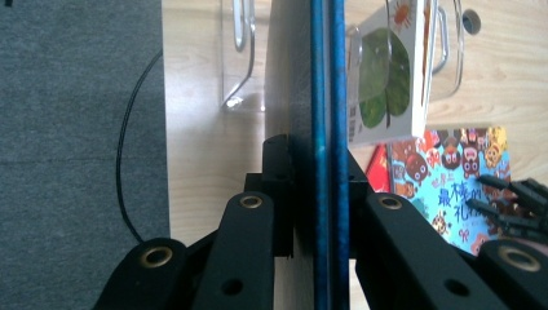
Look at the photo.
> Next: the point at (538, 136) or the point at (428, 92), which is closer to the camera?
point at (428, 92)
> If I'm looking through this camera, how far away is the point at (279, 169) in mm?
92
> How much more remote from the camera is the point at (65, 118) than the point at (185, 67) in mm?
503
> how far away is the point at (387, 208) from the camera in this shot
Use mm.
74
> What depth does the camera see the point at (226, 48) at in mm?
369
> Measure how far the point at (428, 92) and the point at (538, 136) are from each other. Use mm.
464
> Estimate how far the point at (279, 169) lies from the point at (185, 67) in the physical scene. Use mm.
304
